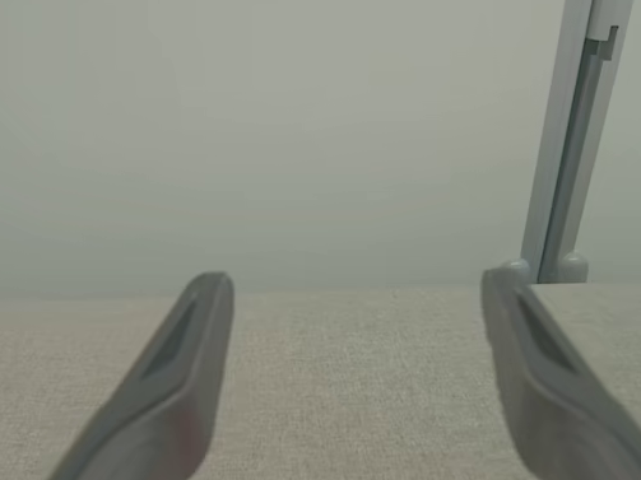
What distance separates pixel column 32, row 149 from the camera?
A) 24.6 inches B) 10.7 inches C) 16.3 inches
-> A
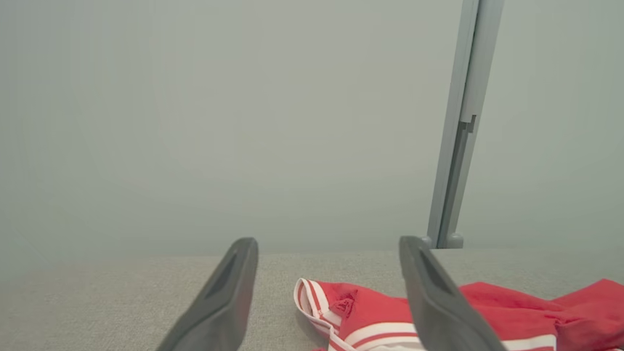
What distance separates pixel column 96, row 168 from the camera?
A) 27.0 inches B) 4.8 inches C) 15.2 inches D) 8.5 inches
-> A
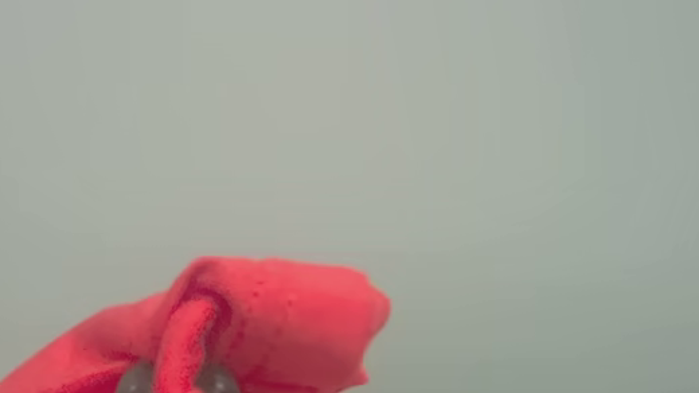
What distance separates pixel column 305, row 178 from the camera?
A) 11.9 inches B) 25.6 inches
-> B
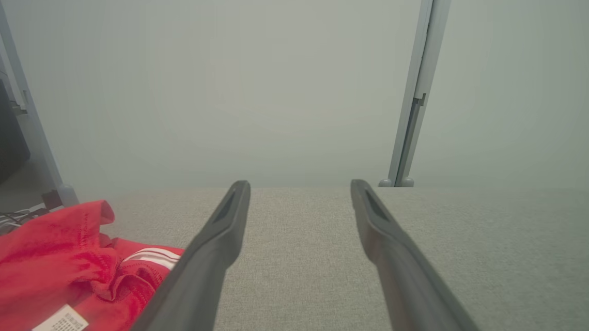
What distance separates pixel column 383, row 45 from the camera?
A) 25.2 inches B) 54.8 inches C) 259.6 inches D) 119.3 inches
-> A
